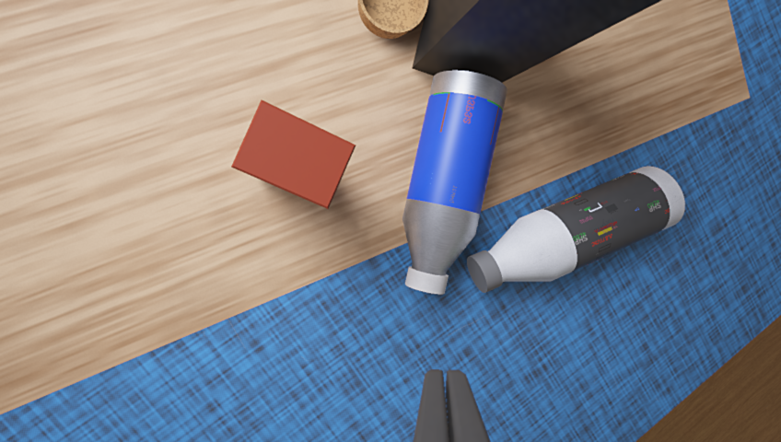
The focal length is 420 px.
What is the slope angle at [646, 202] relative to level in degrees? Approx. 18 degrees.
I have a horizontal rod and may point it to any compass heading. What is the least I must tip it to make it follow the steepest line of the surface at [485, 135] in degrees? Approx. 22 degrees.
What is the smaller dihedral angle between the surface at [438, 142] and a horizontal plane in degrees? Approx. 47 degrees.
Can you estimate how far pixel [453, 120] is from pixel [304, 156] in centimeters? Approx. 14.3 cm.
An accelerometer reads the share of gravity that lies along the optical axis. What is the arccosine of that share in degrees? Approx. 14 degrees.
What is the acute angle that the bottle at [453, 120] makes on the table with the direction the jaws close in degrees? Approx. 77 degrees.
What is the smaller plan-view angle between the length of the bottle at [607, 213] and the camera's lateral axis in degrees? Approx. 20 degrees.
